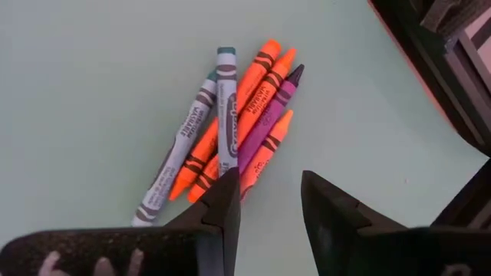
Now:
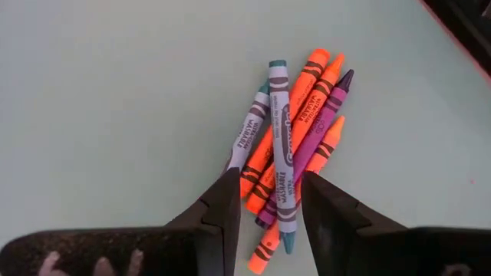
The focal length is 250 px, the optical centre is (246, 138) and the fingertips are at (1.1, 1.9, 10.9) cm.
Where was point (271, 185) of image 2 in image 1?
[214, 176]
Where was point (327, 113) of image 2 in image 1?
[276, 106]
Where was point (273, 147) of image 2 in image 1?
[218, 137]
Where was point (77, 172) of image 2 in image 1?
out of view
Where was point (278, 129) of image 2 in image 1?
[223, 118]
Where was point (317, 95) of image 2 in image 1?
[267, 87]
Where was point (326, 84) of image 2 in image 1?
[276, 77]
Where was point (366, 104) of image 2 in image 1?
[314, 100]
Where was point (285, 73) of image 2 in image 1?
[234, 62]
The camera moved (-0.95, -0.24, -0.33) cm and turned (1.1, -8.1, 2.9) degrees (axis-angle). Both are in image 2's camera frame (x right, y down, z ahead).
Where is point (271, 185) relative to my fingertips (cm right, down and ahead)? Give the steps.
In image 1: (214, 176)
Lens distortion: small
Without the rotation = (214, 176) rotated by (-1.1, 8.1, -2.9) degrees = (252, 181)
Parallax in x = 252 - 271 = -19 px
Pixels from centre = 252 - 246 = 6 px
Depth = (focal length * move right - pixels from centre * move ahead) / parallax = (250 * (-0.95) - 6 * (-0.33)) / (-19) = (-237.5 - (-1.98)) / (-19) = -235.52 / (-19) = 12.4 cm
Right of the camera = (x - centre x) * depth / focal length = (271 - 246) * 12.4 / 250 = 1.2 cm
Down from the camera = (y - centre y) * depth / focal length = (185 - 138) * 12.4 / 250 = 2.3 cm
Offset = (right, down, depth) - fingertips = (1.2, 2.3, 12.4) - (1.1, 1.9, 10.9) = (0.1, 0.4, 1.5) cm
Would the fingertips close on that exact spot? maybe
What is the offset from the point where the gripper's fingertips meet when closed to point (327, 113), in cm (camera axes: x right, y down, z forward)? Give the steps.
In image 1: (276, 106)
Lens distortion: small
Without the rotation = (276, 106) rotated by (-1.1, 8.1, -2.9) degrees = (311, 108)
Parallax in x = 311 - 327 = -16 px
Pixels from centre = 311 - 246 = 65 px
Depth = (focal length * move right - pixels from centre * move ahead) / parallax = (250 * (-0.95) - 65 * (-0.33)) / (-16) = (-237.5 - (-21.45)) / (-16) = -216.05 / (-16) = 13.5 cm
Right of the camera = (x - centre x) * depth / focal length = (327 - 246) * 13.5 / 250 = 4.4 cm
Down from the camera = (y - centre y) * depth / focal length = (113 - 138) * 13.5 / 250 = -1.4 cm
Offset = (right, down, depth) - fingertips = (4.4, -1.4, 13.5) - (1.1, 1.9, 10.9) = (3.3, -3.3, 2.6) cm
Would the fingertips close on that exact spot? no
